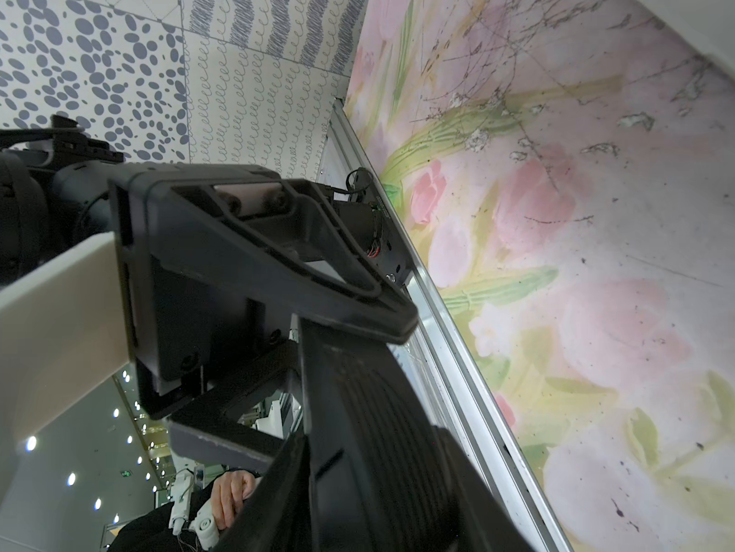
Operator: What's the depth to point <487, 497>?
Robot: 7 centimetres.
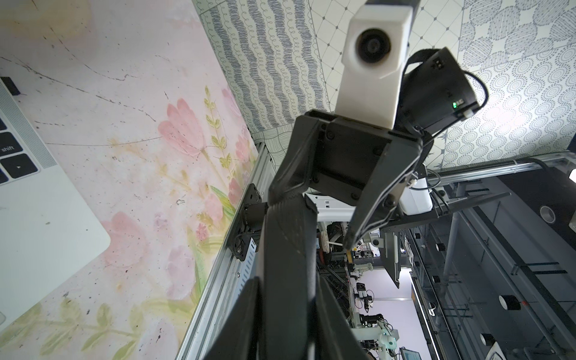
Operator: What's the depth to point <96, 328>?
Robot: 21 centimetres.
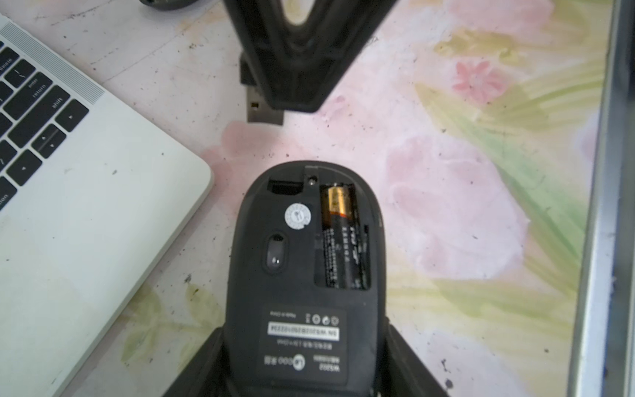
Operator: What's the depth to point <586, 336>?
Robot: 12 centimetres.
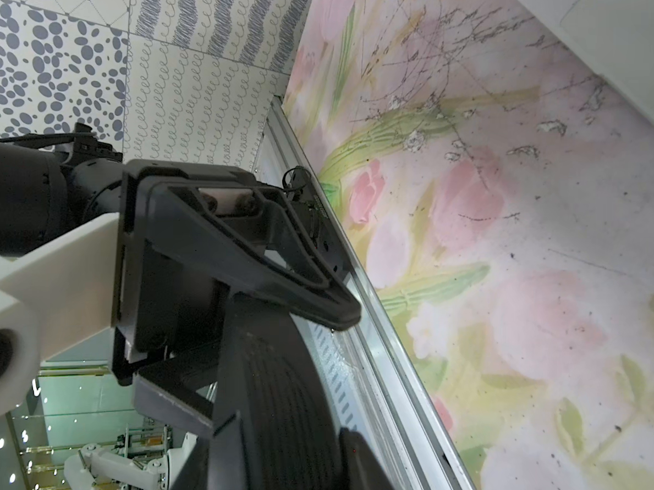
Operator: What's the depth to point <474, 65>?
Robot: 29 centimetres.
